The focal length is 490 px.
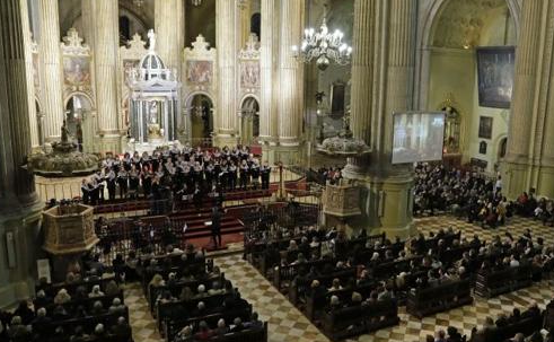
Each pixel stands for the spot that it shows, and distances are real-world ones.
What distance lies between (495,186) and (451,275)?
1087cm

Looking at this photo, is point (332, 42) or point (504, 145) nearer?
point (332, 42)

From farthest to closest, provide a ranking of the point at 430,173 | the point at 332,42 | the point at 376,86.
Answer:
the point at 430,173 > the point at 332,42 > the point at 376,86

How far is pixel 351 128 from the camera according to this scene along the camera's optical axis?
15.6 metres

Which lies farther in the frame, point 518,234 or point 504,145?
point 504,145

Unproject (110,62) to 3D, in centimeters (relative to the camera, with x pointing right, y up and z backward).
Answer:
(-881, 574, -2608)

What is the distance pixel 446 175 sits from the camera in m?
23.0

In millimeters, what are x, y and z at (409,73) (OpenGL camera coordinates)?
(4035, 2966, -14527)

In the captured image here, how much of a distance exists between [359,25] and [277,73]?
11.1 metres

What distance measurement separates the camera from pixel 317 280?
1133 cm

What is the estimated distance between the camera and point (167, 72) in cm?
2561

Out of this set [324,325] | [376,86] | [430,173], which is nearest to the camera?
[324,325]

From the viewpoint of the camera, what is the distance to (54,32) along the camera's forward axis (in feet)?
78.6

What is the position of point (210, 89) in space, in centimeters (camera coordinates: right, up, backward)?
(-388, 477, -2858)

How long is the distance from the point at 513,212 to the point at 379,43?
30.4 ft

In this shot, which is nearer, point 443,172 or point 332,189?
point 332,189

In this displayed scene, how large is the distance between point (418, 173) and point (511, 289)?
11.4 meters

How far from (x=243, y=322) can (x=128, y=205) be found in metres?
9.70

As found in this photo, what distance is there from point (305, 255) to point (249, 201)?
656cm

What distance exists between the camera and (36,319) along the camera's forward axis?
9126 mm

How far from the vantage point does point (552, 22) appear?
18.1 metres

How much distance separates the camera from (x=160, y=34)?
89.8 feet

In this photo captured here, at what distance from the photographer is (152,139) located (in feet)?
84.2
